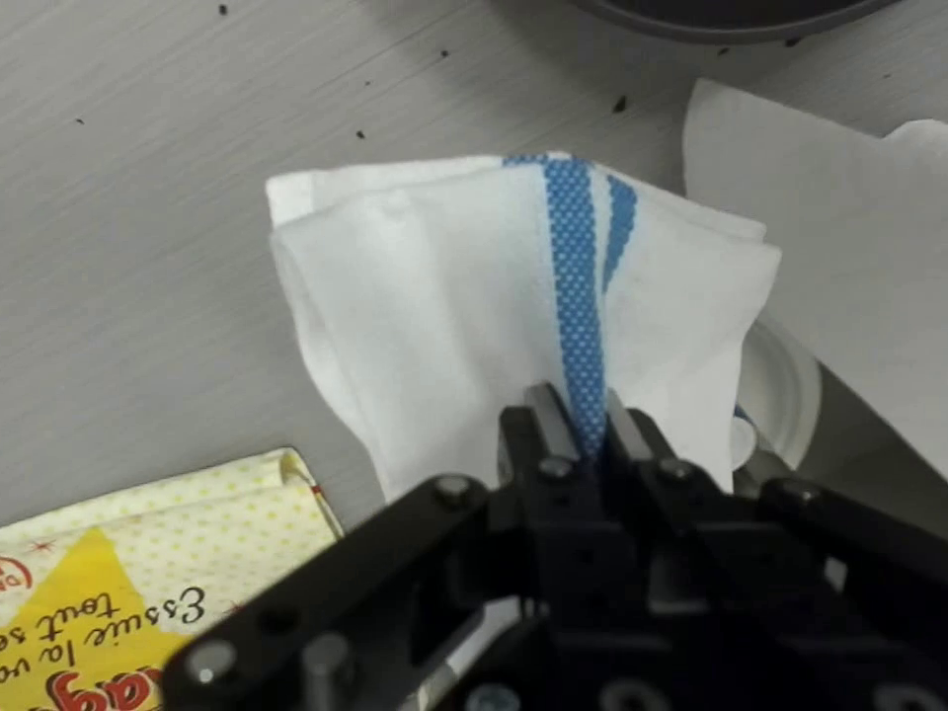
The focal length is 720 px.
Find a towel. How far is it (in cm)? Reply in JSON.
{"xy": [490, 275], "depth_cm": 16.1}
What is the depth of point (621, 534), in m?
0.103
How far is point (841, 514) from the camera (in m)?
0.116
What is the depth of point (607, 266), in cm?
16.3
